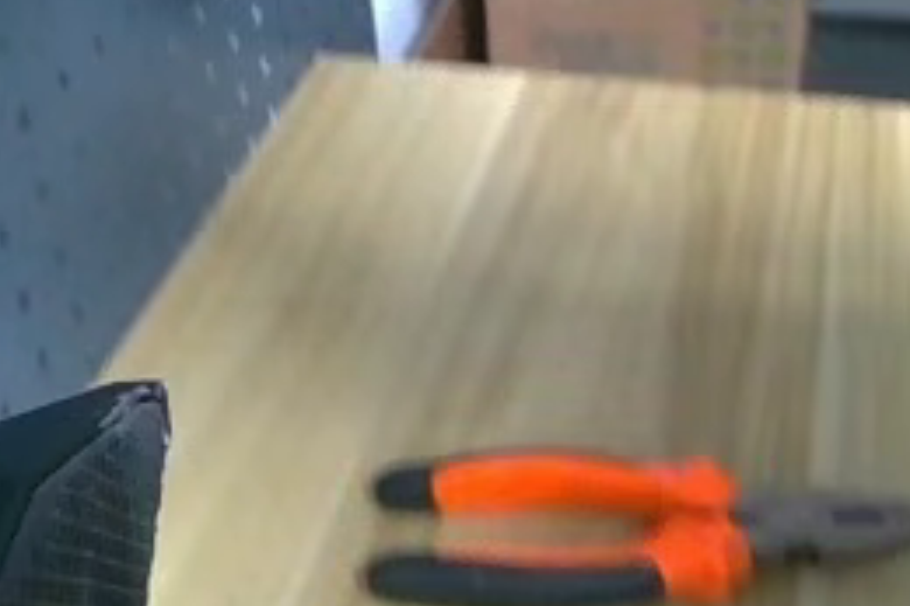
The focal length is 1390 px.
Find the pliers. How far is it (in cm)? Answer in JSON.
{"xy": [715, 530], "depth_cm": 39.2}
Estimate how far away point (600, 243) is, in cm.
51.4
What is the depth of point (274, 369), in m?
0.472
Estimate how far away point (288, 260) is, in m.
0.520
